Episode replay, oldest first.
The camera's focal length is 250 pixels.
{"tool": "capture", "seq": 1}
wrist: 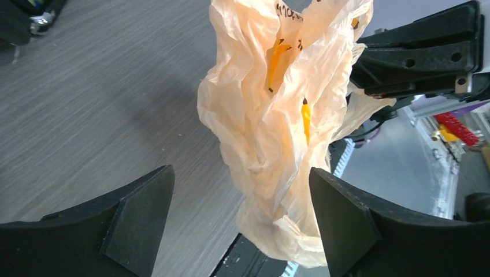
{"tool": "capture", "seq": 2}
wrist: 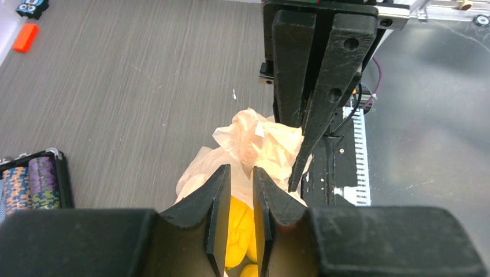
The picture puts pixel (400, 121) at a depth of 20.8in.
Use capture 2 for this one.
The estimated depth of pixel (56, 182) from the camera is 17.8in.
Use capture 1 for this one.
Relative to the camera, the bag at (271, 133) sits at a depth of 6.0in.
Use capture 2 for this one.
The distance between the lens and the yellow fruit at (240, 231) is 14.7in.
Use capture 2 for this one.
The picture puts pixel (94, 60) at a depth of 23.0in.
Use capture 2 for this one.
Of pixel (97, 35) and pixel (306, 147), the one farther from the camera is pixel (97, 35).
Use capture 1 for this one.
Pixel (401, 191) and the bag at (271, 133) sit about 26.3in from each other.
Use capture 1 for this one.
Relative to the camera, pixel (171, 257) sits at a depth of 13.1in.
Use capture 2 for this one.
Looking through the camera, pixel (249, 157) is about 6.0in away.
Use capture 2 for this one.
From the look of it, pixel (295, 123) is 6.7in from the camera.
